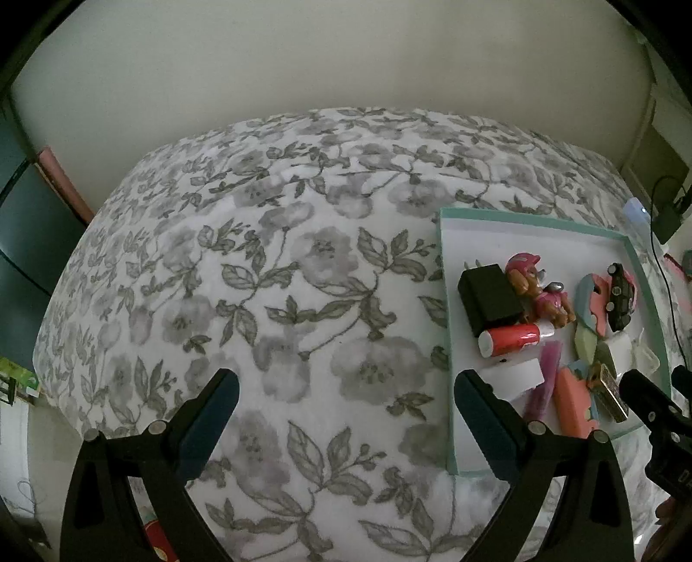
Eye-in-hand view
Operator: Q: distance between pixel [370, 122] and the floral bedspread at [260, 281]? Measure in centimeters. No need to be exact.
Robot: 34 cm
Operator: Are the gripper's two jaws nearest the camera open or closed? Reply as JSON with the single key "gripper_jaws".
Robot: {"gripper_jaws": "open"}
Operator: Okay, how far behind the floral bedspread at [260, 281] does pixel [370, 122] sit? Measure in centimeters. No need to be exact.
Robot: 13 cm
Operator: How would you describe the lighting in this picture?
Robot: Dim and fairly even
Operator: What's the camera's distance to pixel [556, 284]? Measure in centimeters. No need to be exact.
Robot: 18 cm
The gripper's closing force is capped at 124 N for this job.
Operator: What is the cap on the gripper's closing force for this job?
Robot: The closing force is capped at 124 N.
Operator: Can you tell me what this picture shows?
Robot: A robot gripper faces a surface covered in grey-and-white floral fabric, with a white, green-edged tray of small assorted objects on the right.
